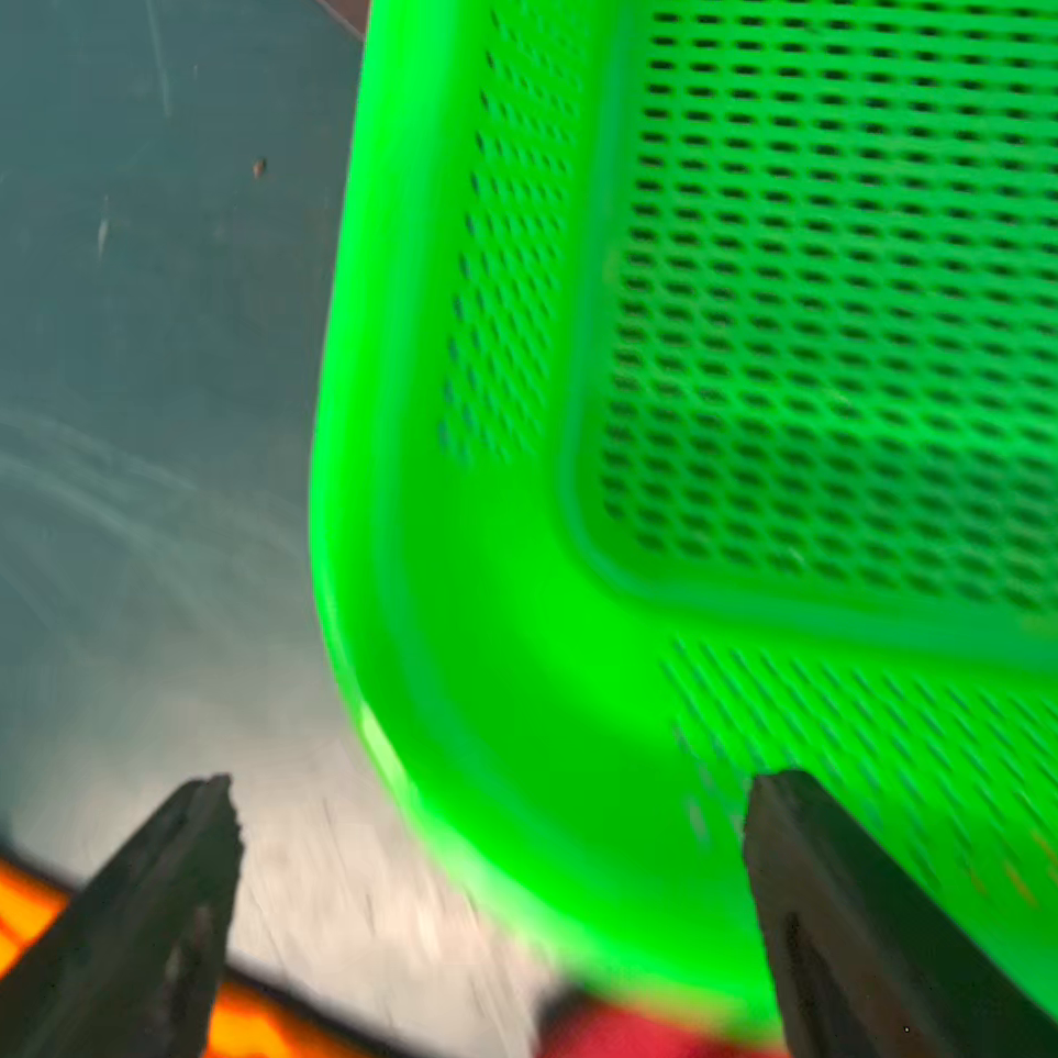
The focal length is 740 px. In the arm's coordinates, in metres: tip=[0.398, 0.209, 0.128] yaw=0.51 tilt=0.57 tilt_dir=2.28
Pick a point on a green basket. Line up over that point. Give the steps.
Green basket: pixel (760, 476)
Spot straight below the gripper: (498, 778)
Gap right in the image ~ 0.062 m
Gap up in the image ~ 0.048 m
Image right, in the arm's axes = (cos(yaw), sin(yaw)) = (cos(0.51), sin(0.51)) = (0.873, 0.488)
Image up, in the arm's axes = (-sin(yaw), cos(yaw)) = (-0.488, 0.873)
Move = gap right * image right + gap up * image up = 0.062 * (0.873, 0.488) + 0.048 * (-0.488, 0.873) = (0.031, 0.072) m
Target = tip + move = (0.398, 0.209) + (0.031, 0.072) = (0.429, 0.281) m
Length of the move = sqrt(0.031**2 + 0.072**2) = 0.078 m
Lined up already (within 0.02 m)? 0.078 >= 0.02, so no
